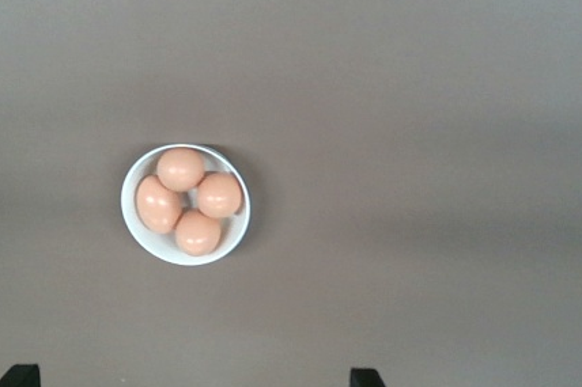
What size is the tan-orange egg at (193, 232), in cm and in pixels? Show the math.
True span ~ 4.2 cm
Edges: (177, 225), (217, 244)
Span in pixels = sqrt((217 - 177)**2 + (244 - 225)**2) = 44 px
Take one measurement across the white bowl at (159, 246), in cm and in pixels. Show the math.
True span ~ 12.0 cm
Edges: (121, 205), (249, 205)
Span in pixels = 249 - 121 = 128 px
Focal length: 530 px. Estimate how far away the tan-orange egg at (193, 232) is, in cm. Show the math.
Depth = focal length * true span / span in pixels = 530 * 4.2 / 44 = 50.6 cm
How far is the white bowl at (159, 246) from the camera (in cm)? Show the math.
Depth = focal length * true span / span in pixels = 530 * 12.0 / 128 = 49.7 cm
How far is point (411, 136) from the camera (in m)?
0.484
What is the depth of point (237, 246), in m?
0.540
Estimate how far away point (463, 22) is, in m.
0.447
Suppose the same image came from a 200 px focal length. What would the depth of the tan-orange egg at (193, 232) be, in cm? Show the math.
Depth = focal length * true span / span in pixels = 200 * 4.2 / 44 = 19.1 cm
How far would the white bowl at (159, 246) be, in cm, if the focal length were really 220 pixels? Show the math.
Depth = focal length * true span / span in pixels = 220 * 12.0 / 128 = 20.6 cm
